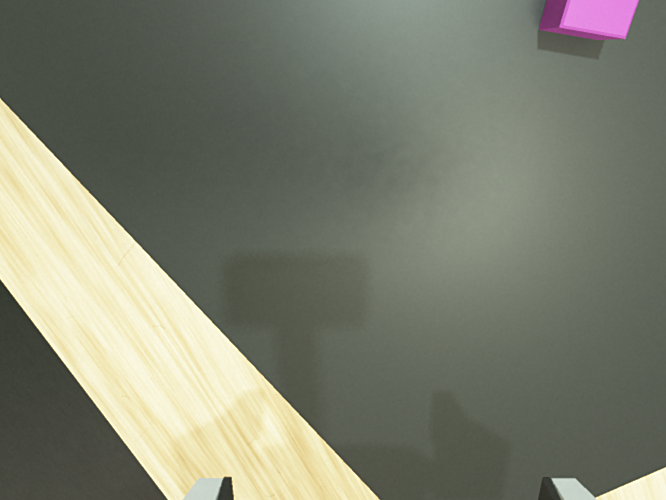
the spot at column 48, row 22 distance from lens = 23.3 centimetres
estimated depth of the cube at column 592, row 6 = 19.1 centimetres
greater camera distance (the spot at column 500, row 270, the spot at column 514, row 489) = the spot at column 514, row 489
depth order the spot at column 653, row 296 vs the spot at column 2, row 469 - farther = the spot at column 2, row 469
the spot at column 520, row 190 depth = 24.9 centimetres
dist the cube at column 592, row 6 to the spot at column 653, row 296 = 16.4 centimetres
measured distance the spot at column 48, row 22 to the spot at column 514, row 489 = 38.8 centimetres
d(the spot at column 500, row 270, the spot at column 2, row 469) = 183.6 centimetres
